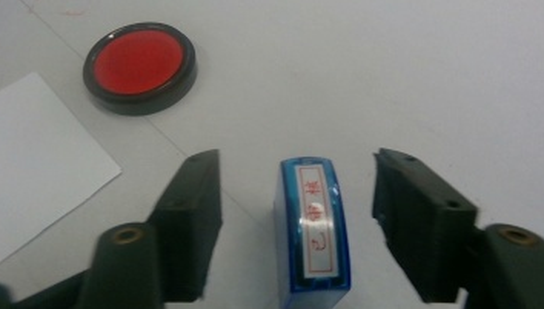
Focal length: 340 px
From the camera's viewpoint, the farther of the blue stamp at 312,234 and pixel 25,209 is pixel 25,209.
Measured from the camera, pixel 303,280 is 10.5 centimeters away.
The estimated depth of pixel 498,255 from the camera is 6.1 centimeters.
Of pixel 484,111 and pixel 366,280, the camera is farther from pixel 484,111.
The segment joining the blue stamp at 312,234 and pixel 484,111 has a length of 15.8 centimeters.
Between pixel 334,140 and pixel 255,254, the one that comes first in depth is pixel 255,254.
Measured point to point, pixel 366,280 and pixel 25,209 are 17.5 centimeters apart.
